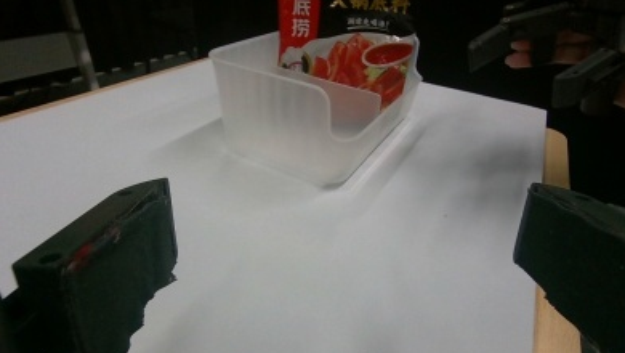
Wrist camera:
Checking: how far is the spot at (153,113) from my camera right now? approximately 40.3 cm
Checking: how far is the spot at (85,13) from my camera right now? approximately 193.5 cm
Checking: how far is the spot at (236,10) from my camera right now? approximately 140.5 cm
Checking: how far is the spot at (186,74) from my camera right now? approximately 52.0 cm
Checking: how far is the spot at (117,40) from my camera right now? approximately 212.9 cm
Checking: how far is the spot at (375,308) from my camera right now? approximately 20.7 cm
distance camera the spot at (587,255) approximately 6.9 cm
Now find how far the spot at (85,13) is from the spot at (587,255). approximately 247.1 cm
